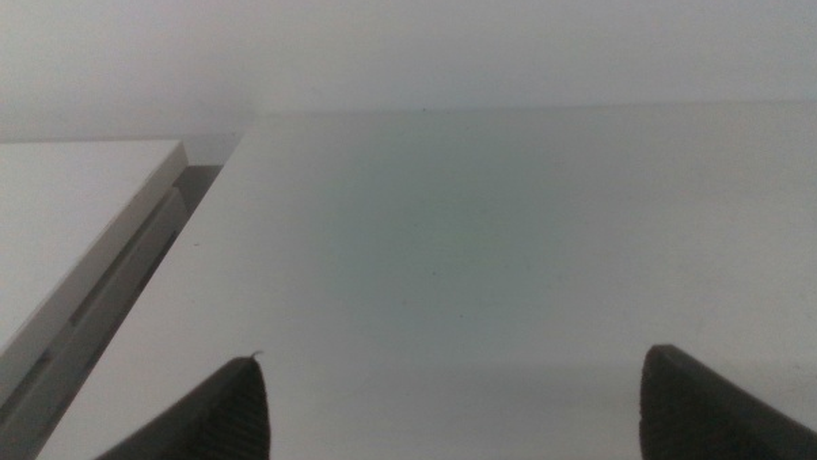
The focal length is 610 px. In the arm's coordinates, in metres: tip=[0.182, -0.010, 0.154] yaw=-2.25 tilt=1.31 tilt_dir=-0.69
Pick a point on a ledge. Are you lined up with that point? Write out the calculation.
Ledge: at (82, 225)
Going straight down, the gripper lands: below the image
Offset right in the image ≈ -0.266 m
Offset up in the image ≈ 0.310 m
Image right, in the arm's axes = (cos(yaw), sin(yaw)) = (cos(-2.25), sin(-2.25)) = (-0.628, -0.778)
Image up, in the arm's axes = (-sin(yaw), cos(yaw)) = (0.778, -0.628)
Move = offset right × image right + offset up × image up = -0.266 × (-0.628, -0.778) + 0.310 × (0.778, -0.628) = (0.408, 0.012) m
Target = tip + move = (0.182, -0.010) + (0.408, 0.012) = (0.590, 0.002) m
Length of the move = √(0.408² + 0.012²) = 0.408 m
Lined up (within 0.02 m)? 0.408 ≥ 0.02, so no
